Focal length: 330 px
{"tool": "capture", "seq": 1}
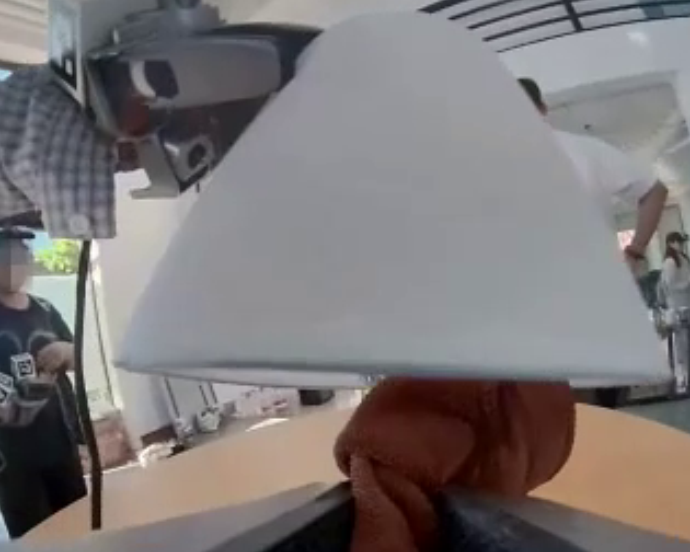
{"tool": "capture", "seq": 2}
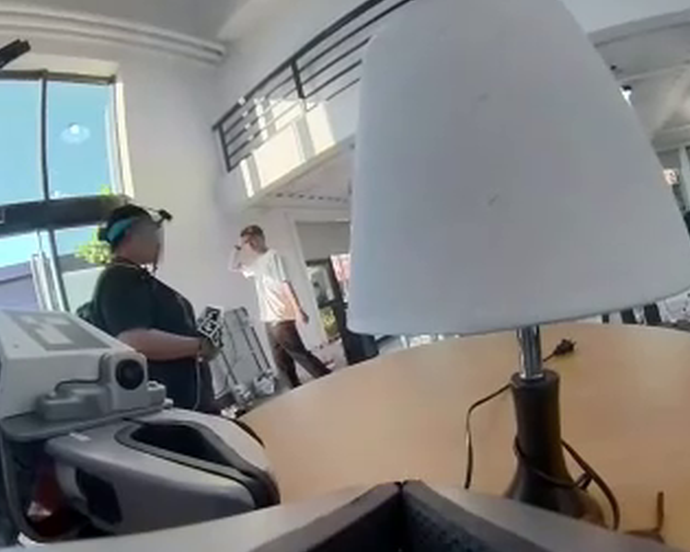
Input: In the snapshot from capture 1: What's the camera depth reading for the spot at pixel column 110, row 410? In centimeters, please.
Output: About 287 centimeters
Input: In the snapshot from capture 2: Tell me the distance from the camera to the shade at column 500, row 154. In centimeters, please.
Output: About 12 centimeters
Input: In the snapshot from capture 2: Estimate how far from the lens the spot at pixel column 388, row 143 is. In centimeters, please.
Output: About 16 centimeters
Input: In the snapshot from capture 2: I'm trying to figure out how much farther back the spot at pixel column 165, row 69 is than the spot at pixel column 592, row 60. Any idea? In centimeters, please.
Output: About 391 centimeters
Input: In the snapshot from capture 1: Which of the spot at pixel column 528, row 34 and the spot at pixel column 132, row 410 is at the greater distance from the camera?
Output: The spot at pixel column 132, row 410
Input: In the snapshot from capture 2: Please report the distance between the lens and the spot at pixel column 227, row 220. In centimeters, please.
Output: About 435 centimeters
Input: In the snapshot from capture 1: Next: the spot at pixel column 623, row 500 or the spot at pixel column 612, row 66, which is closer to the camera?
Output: The spot at pixel column 623, row 500
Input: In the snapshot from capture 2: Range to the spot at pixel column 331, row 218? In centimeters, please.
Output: About 568 centimeters
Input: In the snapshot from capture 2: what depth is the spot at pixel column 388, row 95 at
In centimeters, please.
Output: About 16 centimeters
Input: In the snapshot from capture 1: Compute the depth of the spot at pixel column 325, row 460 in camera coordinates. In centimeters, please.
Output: About 49 centimeters
